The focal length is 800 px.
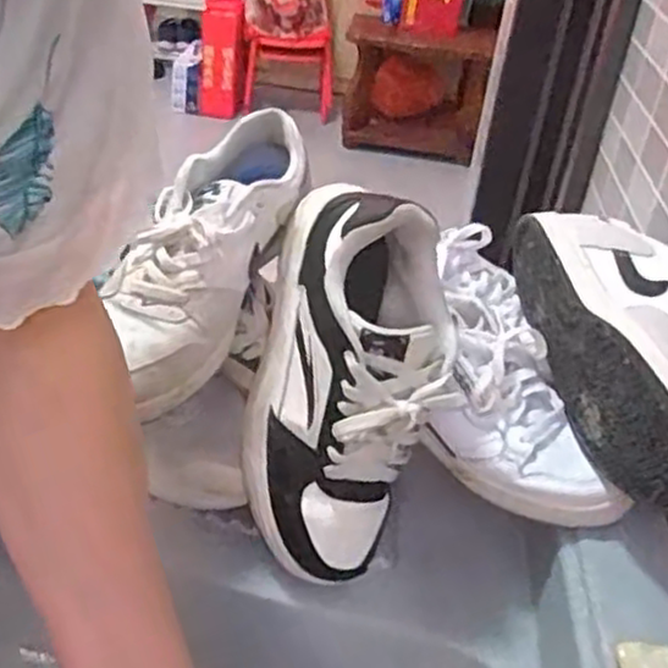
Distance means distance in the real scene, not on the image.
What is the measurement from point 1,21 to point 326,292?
29.1cm

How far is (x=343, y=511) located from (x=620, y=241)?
0.920ft

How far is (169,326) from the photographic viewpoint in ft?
1.69

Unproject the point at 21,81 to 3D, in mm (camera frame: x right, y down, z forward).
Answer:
(-109, -88, 267)

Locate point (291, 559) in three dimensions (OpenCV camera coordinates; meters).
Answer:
(-0.030, 0.154, 0.562)

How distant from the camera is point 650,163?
27.44 inches

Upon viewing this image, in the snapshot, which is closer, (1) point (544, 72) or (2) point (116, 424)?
(2) point (116, 424)

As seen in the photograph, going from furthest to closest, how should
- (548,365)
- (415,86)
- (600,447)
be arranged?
1. (415,86)
2. (548,365)
3. (600,447)

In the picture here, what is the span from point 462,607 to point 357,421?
186mm

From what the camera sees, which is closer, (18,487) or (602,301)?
(18,487)

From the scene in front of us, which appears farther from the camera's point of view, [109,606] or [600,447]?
[600,447]

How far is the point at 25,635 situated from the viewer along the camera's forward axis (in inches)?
22.47

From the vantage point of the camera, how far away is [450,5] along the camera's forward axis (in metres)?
2.40

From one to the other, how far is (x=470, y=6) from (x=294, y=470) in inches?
86.46

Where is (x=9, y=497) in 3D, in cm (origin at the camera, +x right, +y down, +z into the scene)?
(-15.3, 7.7, 37.9)

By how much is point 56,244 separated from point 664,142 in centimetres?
53.1

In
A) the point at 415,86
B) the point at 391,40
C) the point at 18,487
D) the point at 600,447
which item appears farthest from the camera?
the point at 415,86

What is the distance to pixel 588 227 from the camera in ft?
2.00

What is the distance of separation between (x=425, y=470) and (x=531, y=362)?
0.467 feet

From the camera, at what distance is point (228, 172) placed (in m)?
0.59

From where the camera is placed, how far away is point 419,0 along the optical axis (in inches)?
93.99

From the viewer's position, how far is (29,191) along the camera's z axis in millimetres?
300

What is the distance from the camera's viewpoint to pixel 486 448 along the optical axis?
57.4cm
